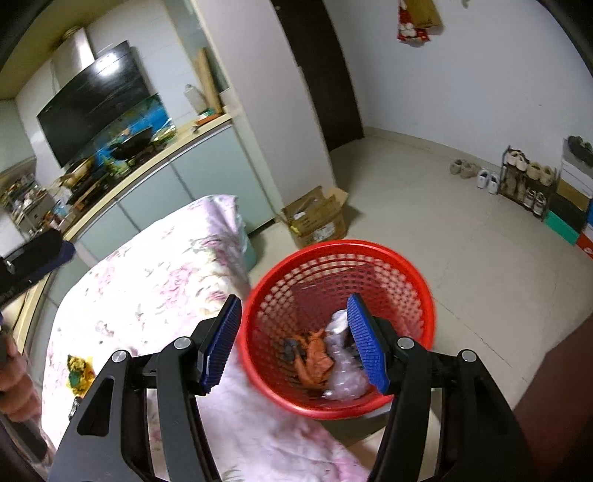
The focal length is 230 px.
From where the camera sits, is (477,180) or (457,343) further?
(477,180)

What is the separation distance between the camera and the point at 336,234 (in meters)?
1.186

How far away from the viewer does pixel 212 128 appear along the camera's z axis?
1.010 metres

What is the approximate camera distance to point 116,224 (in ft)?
3.195

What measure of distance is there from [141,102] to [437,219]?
2.051 m

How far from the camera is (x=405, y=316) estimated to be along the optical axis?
239 millimetres

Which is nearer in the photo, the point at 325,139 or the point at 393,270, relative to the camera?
the point at 393,270

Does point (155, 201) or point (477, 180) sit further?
point (477, 180)

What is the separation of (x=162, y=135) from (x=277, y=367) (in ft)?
5.416

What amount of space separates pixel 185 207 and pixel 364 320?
51.9cm

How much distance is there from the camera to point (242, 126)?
0.964 m

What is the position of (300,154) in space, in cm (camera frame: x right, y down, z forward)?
(2.7, -42.8, 103.7)

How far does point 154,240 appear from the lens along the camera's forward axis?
17.09 inches

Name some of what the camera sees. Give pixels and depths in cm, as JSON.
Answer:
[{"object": "orange crumpled wrapper", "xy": [315, 357], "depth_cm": 26.3}]

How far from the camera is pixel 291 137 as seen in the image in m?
0.972

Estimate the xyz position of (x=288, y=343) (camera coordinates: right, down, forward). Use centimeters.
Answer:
(-0.8, 13.4, 28.6)

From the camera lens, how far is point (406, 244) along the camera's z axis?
1.054 meters

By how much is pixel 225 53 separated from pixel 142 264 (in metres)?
0.834
